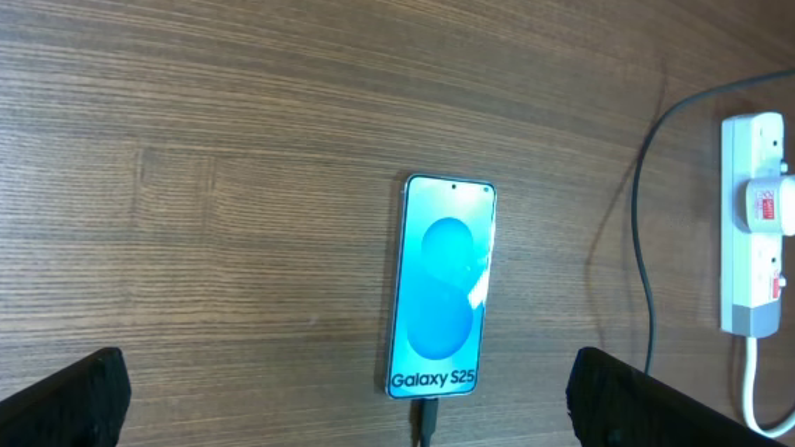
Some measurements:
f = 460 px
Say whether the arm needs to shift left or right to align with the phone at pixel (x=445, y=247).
right
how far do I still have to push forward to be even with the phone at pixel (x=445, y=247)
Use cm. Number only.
18.9
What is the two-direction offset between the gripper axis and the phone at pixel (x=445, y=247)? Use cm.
6.2 to the right, 8.1 down
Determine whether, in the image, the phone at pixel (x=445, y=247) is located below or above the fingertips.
above
